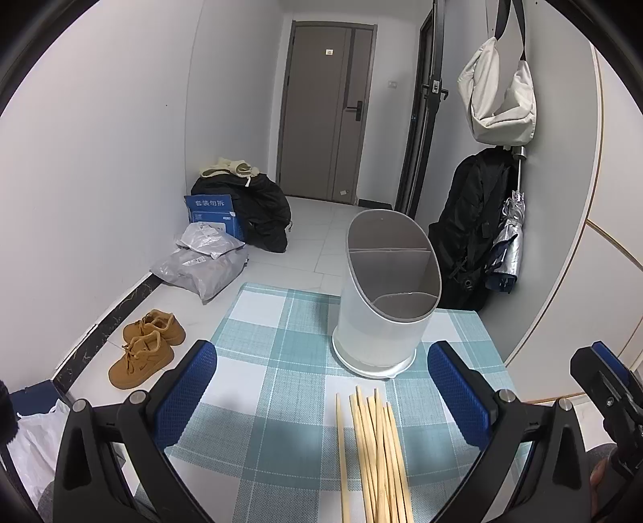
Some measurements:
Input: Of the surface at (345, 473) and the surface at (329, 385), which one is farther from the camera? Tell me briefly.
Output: The surface at (329, 385) is the farther one.
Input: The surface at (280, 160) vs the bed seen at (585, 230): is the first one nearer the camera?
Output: I can't tell, because I don't see any bed.
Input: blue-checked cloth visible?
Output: Yes
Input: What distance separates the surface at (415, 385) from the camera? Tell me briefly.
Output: The depth is 0.274 m.
